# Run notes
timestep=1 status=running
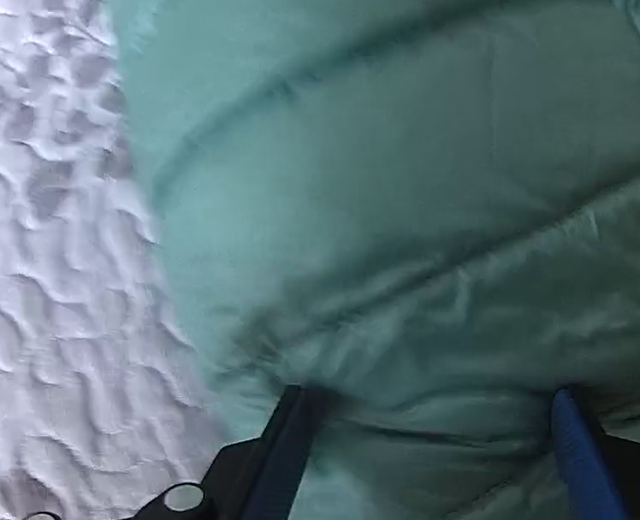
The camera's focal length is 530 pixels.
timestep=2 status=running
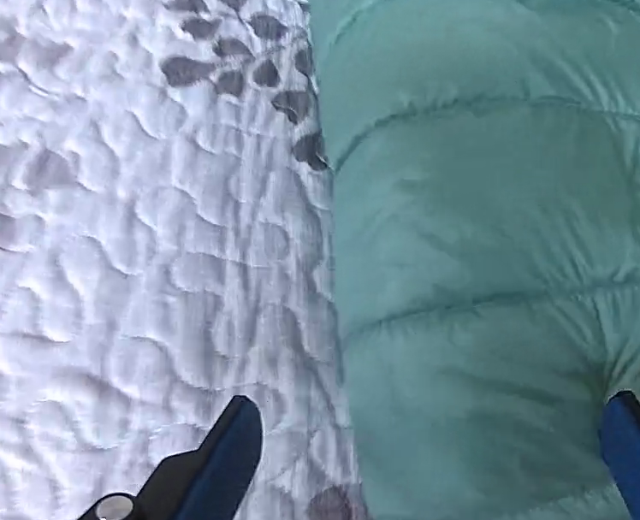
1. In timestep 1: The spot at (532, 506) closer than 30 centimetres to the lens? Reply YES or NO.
YES
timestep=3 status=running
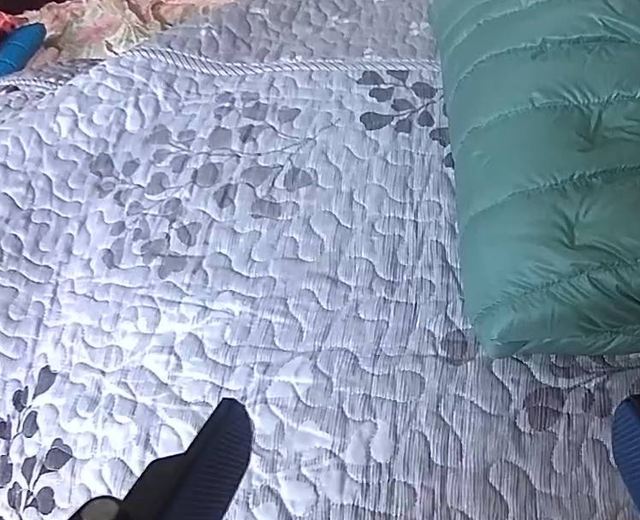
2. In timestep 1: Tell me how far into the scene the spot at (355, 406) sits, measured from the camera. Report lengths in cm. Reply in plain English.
The depth of the spot at (355, 406) is 12.3 centimetres.
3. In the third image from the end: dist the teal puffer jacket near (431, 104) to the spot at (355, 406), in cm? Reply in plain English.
The teal puffer jacket near (431, 104) and the spot at (355, 406) are 7.5 centimetres apart.
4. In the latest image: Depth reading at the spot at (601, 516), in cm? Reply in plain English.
The spot at (601, 516) appears at a camera distance of 24.0 centimetres.
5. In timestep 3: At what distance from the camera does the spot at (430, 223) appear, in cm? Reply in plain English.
Relative to the camera, the spot at (430, 223) sits at a depth of 37.3 centimetres.
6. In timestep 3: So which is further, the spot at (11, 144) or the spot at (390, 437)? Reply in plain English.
Of the spot at (11, 144) and the spot at (390, 437), the one farther from the camera is the spot at (11, 144).
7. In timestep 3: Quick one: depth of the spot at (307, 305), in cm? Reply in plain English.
The spot at (307, 305) has a depth from the camera of 35.4 centimetres.
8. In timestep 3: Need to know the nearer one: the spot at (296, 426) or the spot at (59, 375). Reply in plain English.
In the depth comparison of the spot at (296, 426) and the spot at (59, 375), the closer one is the spot at (296, 426).
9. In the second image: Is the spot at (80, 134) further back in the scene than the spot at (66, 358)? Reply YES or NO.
YES
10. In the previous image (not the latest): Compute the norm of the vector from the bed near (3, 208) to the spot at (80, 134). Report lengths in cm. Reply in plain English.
The 3D distance between the bed near (3, 208) and the spot at (80, 134) comes to 5.3 centimetres.
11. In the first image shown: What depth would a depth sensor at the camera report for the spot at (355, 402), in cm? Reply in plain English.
The spot at (355, 402) is at a depth of 12.2 centimetres.
